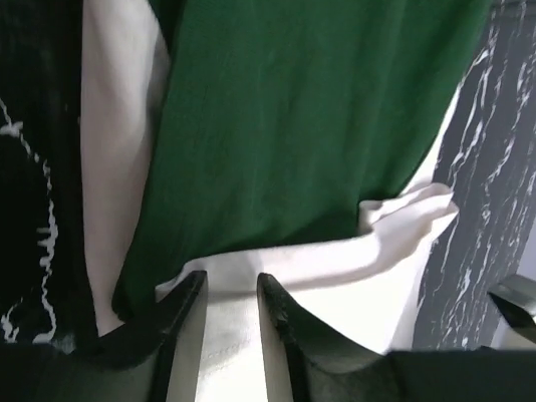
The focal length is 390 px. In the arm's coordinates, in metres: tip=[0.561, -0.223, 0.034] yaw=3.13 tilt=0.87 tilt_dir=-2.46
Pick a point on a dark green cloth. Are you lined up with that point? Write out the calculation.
Dark green cloth: at (308, 95)
Going straight down, the gripper lands at: (225, 279)
Gap right in the image ~ 0.044 m
Gap up in the image ~ 0.067 m
Image right, in the arm's axes = (cos(yaw), sin(yaw)) = (cos(3.13), sin(3.13)) = (-1.000, 0.012)
Image up, in the arm's axes = (-sin(yaw), cos(yaw)) = (-0.012, -1.000)
Move = gap right * image right + gap up * image up = 0.044 * (-1.000, 0.012) + 0.067 * (-0.012, -1.000) = (-0.045, -0.066) m
New position = tip + move = (0.561, -0.223) + (-0.045, -0.066) = (0.516, -0.289) m
Distance to move = sqrt((-0.045)**2 + (-0.066)**2) = 0.080 m
Lined up (within 0.02 m)? 0.080 >= 0.02, so no
